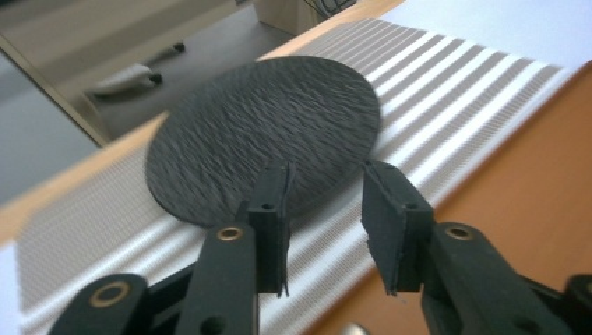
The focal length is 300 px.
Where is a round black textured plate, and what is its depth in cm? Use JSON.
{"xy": [288, 108], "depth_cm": 29.1}
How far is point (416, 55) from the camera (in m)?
0.321
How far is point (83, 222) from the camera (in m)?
0.262
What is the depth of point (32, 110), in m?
1.031
